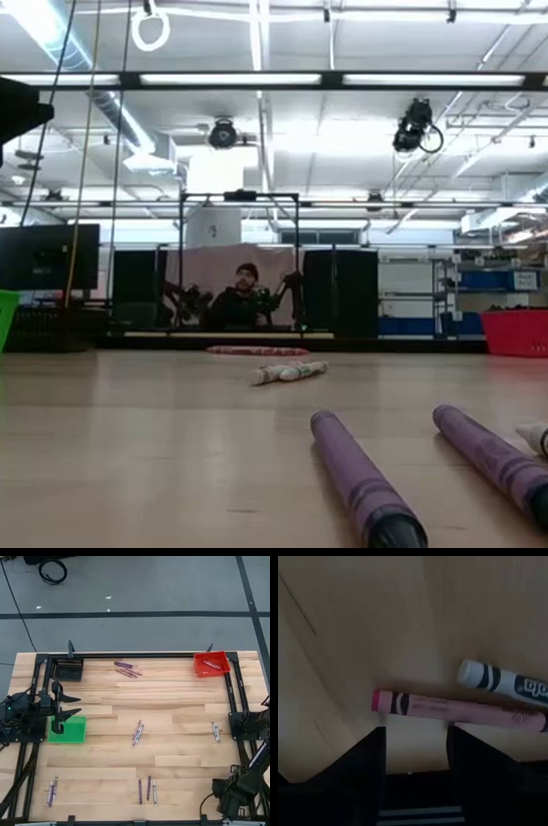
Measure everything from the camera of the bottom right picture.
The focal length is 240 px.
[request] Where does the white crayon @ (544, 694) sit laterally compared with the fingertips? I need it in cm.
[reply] 4.2 centimetres right
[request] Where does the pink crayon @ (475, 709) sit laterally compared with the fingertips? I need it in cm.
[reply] 1.9 centimetres right
